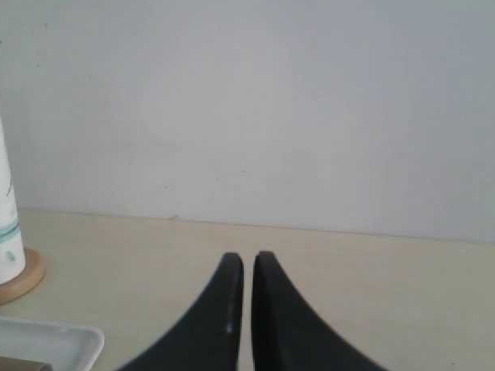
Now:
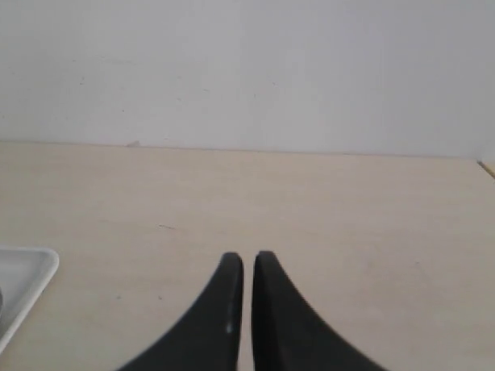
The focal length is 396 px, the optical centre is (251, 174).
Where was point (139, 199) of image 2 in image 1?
[178, 277]
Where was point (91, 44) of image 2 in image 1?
[144, 130]
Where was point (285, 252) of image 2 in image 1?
hidden
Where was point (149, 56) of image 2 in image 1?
[194, 141]
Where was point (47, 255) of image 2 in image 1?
[93, 334]
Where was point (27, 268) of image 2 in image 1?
[74, 346]
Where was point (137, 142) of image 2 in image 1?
[178, 216]
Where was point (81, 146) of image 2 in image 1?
[127, 218]
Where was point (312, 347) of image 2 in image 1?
on the gripper
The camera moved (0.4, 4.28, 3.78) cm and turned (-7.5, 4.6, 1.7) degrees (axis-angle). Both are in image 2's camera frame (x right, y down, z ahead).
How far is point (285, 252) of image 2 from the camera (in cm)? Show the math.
In image 1: hidden, so can't triangulate
Depth by eye ~ 45.1 cm
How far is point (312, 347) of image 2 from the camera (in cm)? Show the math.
In image 1: it moves with the camera, so can't triangulate
Depth by eye ~ 7.0 cm
